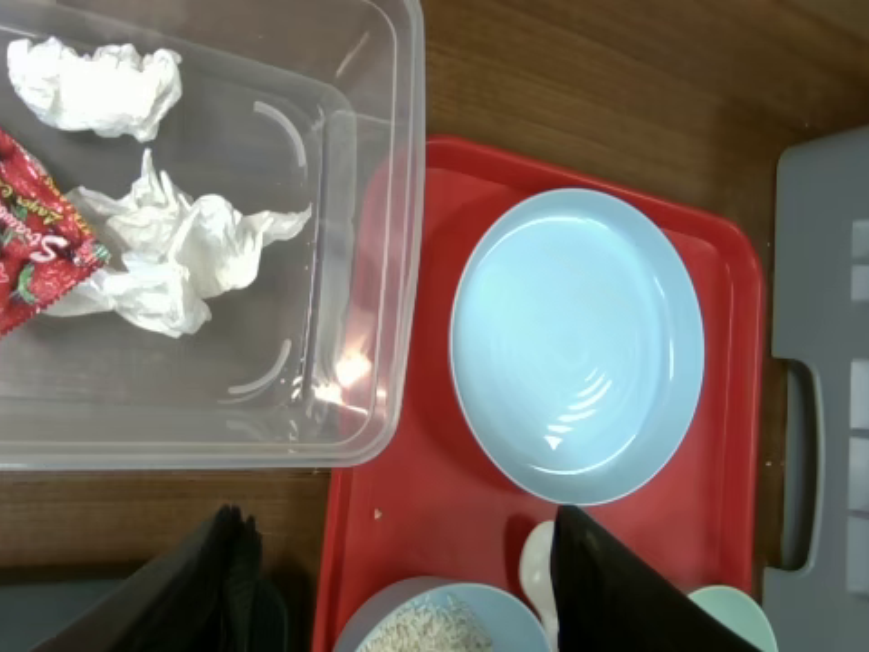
gripper nearer the pale blue plate near column 578, row 343 vs the red serving tray near column 429, row 515: The red serving tray
TCP lateral offset to the red wrapper near column 15, row 243: Left 0.151 meters
the red wrapper near column 15, row 243 along-axis distance ahead of gripper: 0.147 meters
up/down move to align with the red wrapper near column 15, row 243 (tool frame): Up 0.002 meters
